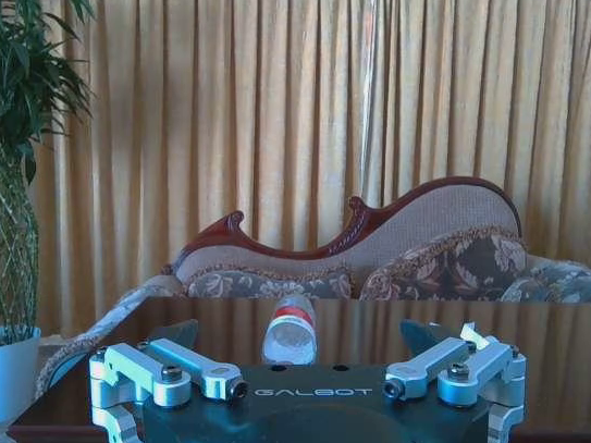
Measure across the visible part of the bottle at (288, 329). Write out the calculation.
Physical size: about 6.1 cm
Edge pixels: (267, 329), (314, 329)
Size in pixels = 314 - 267 = 47 px
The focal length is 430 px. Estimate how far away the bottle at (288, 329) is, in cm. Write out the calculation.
Depth = focal length * physical size / size in pixels = 430 * 6.1 / 47 = 55.8 cm
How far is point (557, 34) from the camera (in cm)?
252.1
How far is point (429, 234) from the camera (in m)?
1.940
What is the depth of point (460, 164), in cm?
258.4
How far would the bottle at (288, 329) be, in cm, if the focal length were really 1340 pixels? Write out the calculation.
Depth = focal length * physical size / size in pixels = 1340 * 6.1 / 47 = 173.9 cm
